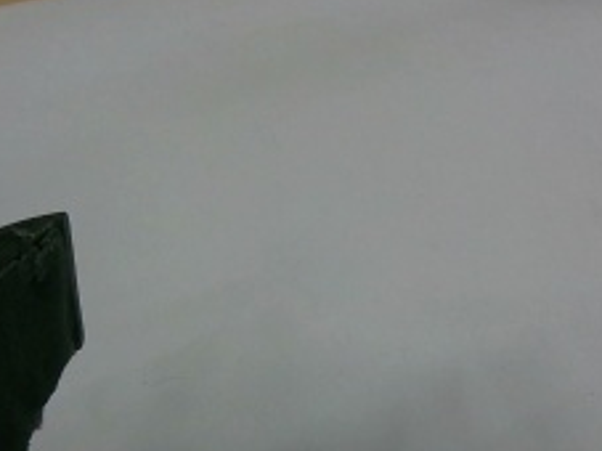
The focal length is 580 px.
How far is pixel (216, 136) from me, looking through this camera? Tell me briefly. Looks like 25.5 cm.
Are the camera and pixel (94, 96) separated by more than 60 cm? nope
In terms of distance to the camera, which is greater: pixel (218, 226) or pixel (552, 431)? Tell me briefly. Pixel (218, 226) is farther.
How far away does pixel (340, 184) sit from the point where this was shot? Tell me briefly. About 23.2 cm.
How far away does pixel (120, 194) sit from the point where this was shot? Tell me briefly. Somewhere near 22.9 cm.
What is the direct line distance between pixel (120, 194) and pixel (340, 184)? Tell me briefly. Roughly 8.8 cm in a straight line.
